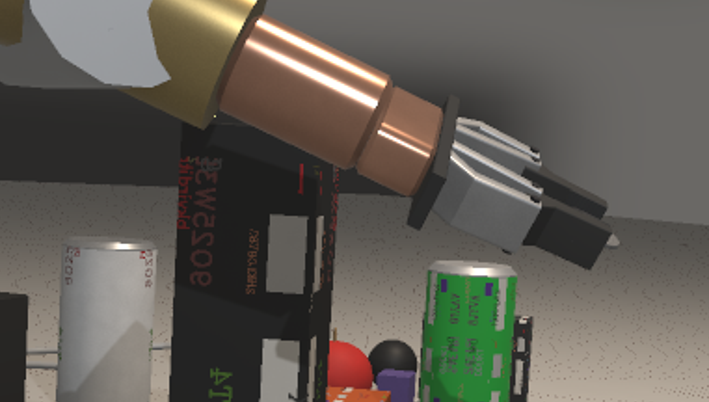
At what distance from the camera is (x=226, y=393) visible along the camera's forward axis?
59.7 cm

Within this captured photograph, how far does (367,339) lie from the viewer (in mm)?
1304

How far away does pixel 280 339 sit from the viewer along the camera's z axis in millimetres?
593

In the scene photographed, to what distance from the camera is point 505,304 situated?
0.696 metres

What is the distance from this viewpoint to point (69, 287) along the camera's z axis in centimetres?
87.1

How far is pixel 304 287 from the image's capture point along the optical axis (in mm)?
590

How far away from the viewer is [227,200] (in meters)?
0.594

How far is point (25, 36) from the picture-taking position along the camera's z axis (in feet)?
1.545

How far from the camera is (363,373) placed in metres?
0.889
